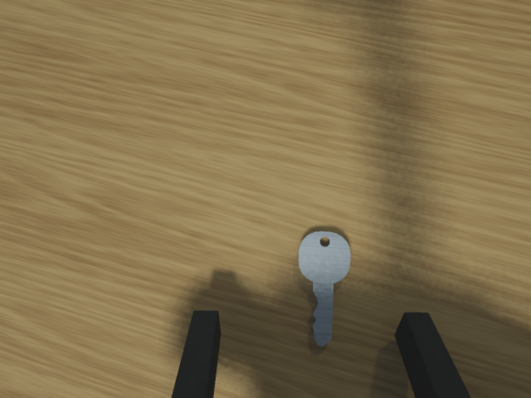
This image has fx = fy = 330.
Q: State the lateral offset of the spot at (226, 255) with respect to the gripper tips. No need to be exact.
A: 3 cm to the left.
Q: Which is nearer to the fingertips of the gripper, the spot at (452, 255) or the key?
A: The key.
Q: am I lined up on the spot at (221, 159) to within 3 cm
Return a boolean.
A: False
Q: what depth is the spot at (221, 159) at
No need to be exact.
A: Around 14 cm.
